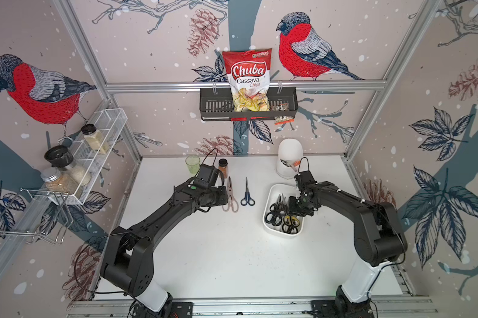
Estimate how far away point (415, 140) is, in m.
0.81
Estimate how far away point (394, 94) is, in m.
0.94
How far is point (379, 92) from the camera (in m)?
0.97
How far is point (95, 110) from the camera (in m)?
0.92
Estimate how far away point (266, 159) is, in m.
1.24
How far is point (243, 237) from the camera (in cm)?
93.7
